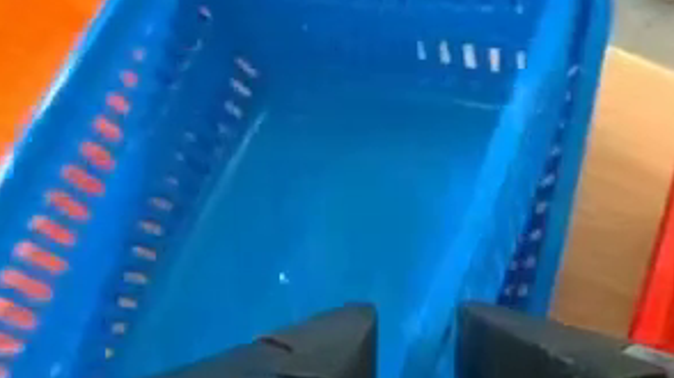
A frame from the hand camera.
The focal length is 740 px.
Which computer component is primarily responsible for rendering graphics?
The graphics processing unit (GPU)
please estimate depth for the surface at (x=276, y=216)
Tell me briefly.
Close to 21.7 cm.
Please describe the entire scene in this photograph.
A blue plastic basket with slotted sides fills most of the view, and it appears empty apart from a tiny pale speck on its base. An orange area lies at the upper left, while a light brown surface and part of a red object are visible on the right. Dark gripper fingers extend into the view along the bottom edge.
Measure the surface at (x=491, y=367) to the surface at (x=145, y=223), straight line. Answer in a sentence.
My estimate is 14.5 cm.
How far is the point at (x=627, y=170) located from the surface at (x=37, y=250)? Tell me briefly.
17.3 cm
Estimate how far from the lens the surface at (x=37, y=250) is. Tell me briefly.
18.9 cm or so.
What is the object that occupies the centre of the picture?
A blue plastic basket
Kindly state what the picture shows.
The picture shows a largely empty blue plastic basket viewed from above, with dark gripper fingers at the bottom edge.
